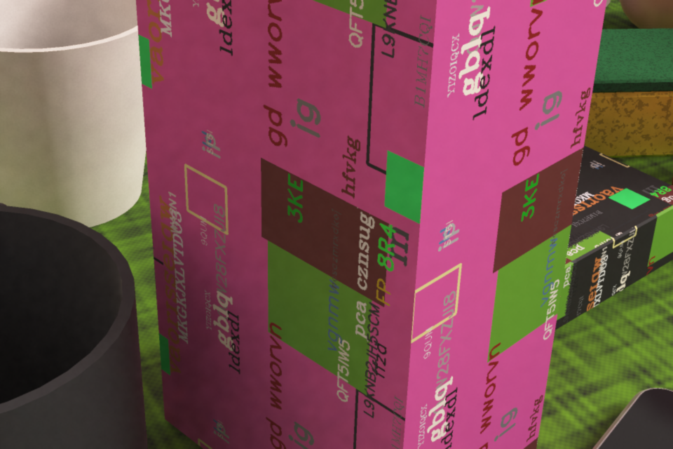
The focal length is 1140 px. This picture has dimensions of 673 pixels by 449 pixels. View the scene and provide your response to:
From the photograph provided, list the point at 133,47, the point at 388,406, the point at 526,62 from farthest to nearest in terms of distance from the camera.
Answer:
the point at 133,47, the point at 388,406, the point at 526,62

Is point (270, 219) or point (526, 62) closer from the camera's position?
point (526, 62)

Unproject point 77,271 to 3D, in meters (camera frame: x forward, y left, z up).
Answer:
(0.308, 0.070, -0.013)

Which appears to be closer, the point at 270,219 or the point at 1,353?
the point at 270,219

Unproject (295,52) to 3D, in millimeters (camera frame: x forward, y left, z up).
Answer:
(254, 9, 38)

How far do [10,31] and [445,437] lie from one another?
284 millimetres

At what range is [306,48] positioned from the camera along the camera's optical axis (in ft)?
0.821

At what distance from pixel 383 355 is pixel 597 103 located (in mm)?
272

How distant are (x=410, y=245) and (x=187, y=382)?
0.394 feet

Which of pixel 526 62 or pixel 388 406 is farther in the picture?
pixel 388 406

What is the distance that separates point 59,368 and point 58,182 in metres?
0.128

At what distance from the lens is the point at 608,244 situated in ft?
1.342

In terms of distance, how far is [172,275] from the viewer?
0.327m

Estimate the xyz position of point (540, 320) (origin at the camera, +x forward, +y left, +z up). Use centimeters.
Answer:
(30.7, -5.5, -2.6)

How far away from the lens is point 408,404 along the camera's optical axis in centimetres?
27.2

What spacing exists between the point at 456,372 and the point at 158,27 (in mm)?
114

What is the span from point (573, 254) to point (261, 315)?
14.4 centimetres

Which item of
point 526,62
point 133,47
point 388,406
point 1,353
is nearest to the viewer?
point 526,62

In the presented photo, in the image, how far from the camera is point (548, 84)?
0.261 metres

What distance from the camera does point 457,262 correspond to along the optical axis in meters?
0.263

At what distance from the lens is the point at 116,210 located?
1.529 ft

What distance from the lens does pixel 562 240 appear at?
0.977 feet

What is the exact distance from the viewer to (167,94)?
295 millimetres
